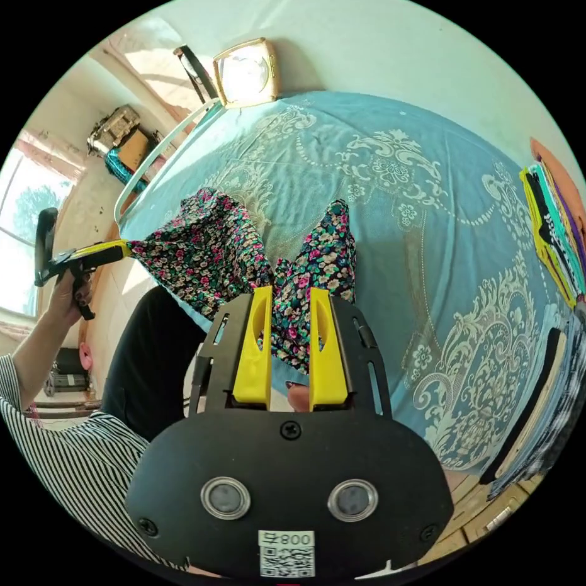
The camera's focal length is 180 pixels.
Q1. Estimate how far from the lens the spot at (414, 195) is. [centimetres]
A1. 27.5 cm

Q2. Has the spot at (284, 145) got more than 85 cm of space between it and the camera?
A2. no

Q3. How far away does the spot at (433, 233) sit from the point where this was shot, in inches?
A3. 9.9 in

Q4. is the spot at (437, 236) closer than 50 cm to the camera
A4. yes

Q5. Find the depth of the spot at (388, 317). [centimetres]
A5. 24.9 cm

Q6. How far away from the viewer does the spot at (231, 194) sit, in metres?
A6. 0.399 m

